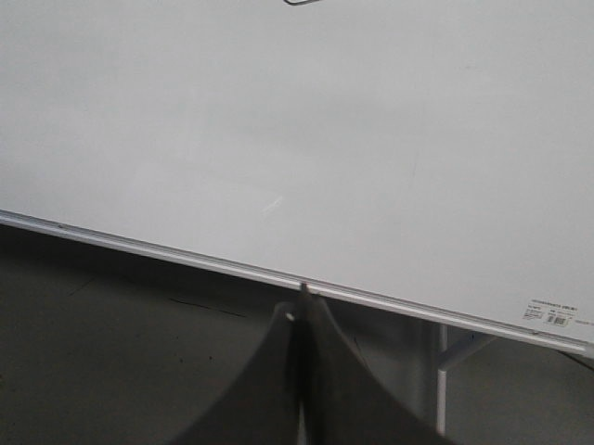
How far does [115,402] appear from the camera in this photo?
950 mm

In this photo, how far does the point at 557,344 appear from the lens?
1.566 ft

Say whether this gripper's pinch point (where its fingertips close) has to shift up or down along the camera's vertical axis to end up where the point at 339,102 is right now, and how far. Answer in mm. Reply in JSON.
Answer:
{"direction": "up", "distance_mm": 129}

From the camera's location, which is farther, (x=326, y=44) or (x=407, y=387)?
(x=407, y=387)

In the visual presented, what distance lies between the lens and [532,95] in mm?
377

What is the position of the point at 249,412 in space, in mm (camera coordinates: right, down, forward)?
(-8, 30, 68)

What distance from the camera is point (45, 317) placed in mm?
1029

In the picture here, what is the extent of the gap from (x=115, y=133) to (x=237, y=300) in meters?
0.708

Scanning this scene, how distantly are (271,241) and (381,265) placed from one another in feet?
0.384

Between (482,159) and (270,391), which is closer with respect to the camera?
(270,391)

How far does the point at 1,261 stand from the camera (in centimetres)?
109.5

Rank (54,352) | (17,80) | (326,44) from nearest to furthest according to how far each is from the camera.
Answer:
1. (326,44)
2. (17,80)
3. (54,352)

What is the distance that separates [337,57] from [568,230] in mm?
266

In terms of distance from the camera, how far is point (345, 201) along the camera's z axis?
441 mm

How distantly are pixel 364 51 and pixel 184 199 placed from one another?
22.9 centimetres

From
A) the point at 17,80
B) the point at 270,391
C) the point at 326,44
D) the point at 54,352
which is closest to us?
the point at 270,391

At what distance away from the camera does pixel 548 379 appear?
1.025 m

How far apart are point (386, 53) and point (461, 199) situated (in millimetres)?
151

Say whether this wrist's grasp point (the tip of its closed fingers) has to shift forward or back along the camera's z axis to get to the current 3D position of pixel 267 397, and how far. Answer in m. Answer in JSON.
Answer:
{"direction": "back", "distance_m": 0.045}

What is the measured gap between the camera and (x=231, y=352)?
102.5 cm

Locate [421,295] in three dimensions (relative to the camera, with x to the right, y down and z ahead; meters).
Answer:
(0.127, 0.087, 0.478)

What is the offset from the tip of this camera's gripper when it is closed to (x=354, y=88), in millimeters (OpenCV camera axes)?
(46, -139, 276)

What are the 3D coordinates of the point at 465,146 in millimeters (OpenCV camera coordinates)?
(145, -59, 402)

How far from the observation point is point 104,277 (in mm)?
1095

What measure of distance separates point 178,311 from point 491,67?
2.924 ft

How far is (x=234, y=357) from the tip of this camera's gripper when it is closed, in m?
0.961
